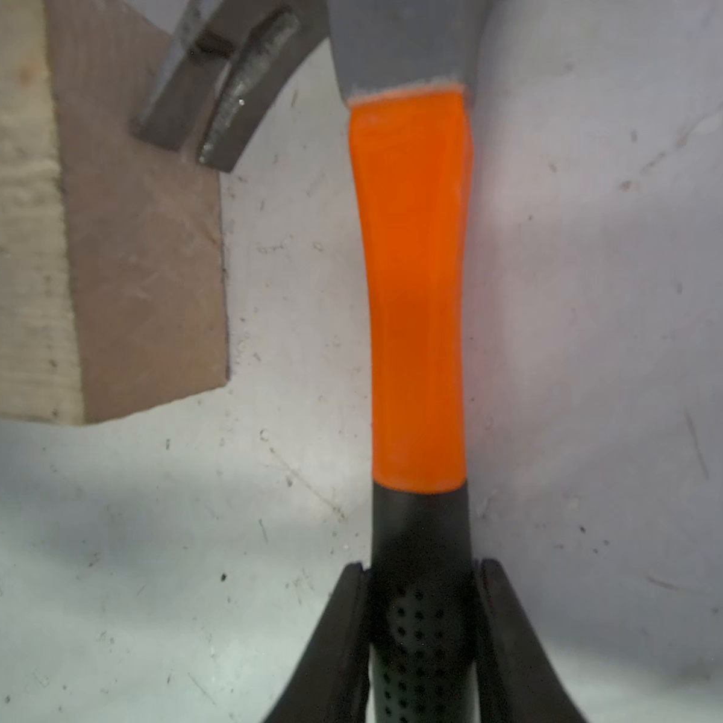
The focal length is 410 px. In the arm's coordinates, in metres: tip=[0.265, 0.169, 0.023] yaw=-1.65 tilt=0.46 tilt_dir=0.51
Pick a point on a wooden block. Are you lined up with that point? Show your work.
Wooden block: pixel (38, 294)
Where the gripper would land: (422, 584)
Gap right in the picture: about -0.069 m
Gap up in the picture: about 0.061 m
Picture right, in the arm's axes = (cos(yaw), sin(yaw)) = (cos(-1.65), sin(-1.65)) = (-0.079, -0.997)
Picture up, in the arm's axes = (-sin(yaw), cos(yaw)) = (0.997, -0.079)
Move = gap right * picture right + gap up * picture up = -0.069 * (-0.079, -0.997) + 0.061 * (0.997, -0.079) = (0.066, 0.064) m
New position = tip + move = (0.265, 0.169) + (0.066, 0.064) = (0.331, 0.233) m
Distance to move = sqrt(0.066^2 + 0.064^2) = 0.092 m
Lined up (within 0.02 m)? 0.092 >= 0.02, so no
